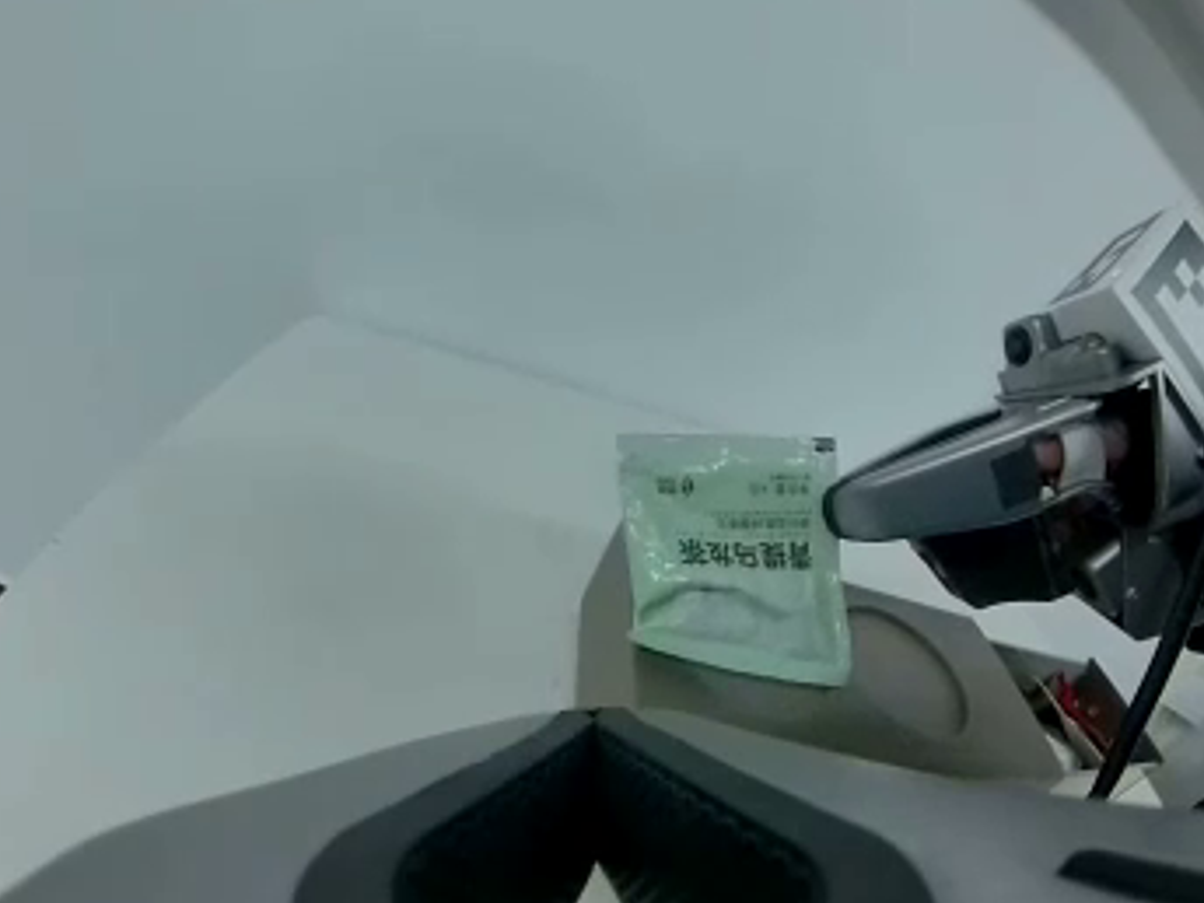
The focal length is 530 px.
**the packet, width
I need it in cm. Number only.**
7.9

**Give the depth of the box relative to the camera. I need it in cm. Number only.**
22.7

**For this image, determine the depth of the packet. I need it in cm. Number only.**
18.7

